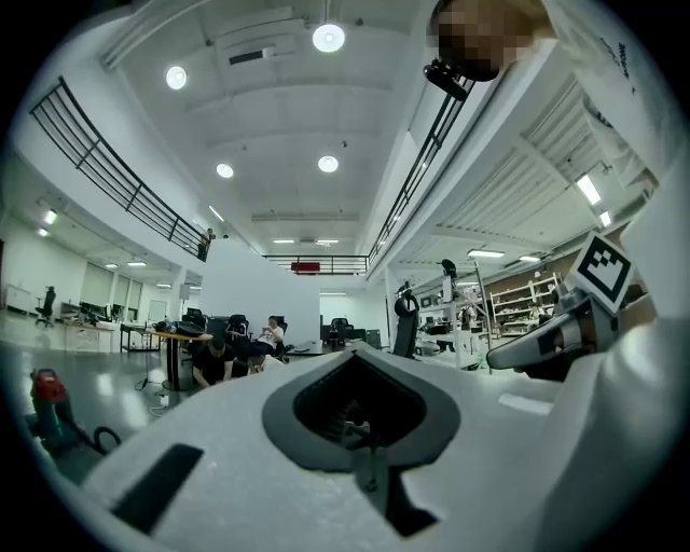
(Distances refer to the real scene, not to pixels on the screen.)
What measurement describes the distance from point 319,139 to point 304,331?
5.585m

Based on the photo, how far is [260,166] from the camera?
464.3cm

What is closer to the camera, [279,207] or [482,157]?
[482,157]

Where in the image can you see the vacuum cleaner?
(47, 404)

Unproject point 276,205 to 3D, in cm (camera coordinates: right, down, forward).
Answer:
(-323.4, -305.9, 658.7)

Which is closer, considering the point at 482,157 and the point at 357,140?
the point at 482,157

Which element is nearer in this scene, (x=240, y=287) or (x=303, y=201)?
(x=240, y=287)

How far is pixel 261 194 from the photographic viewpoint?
19.331 ft

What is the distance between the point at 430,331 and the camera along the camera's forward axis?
7.935ft

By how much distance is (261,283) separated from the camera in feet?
14.188

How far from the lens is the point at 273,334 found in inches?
118.03

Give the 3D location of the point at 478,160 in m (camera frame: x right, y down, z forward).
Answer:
(1.250, -1.108, 1.138)

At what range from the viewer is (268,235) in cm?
866.1

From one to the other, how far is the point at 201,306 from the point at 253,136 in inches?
210.69

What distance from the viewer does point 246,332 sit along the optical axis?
3.428 metres

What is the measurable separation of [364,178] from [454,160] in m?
4.664

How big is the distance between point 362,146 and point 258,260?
186.91 inches

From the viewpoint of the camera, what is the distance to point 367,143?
13.708 feet
